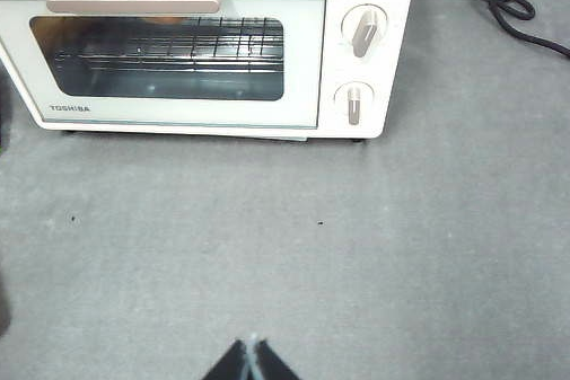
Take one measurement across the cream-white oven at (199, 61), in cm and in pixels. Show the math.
True span ≈ 35.9 cm
Opposite edges: (2, 61), (396, 61)
Span in pixels = 396 - 2 = 394 px
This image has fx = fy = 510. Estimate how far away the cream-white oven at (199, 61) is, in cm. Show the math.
Depth = focal length · true span / span in pixels = 510 · 35.9 / 394 = 46.5 cm
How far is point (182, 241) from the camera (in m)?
0.494
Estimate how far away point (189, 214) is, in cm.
51.2
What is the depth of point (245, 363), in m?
0.112
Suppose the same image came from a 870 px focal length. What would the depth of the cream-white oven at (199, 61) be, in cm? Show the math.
Depth = focal length · true span / span in pixels = 870 · 35.9 / 394 = 79.3 cm
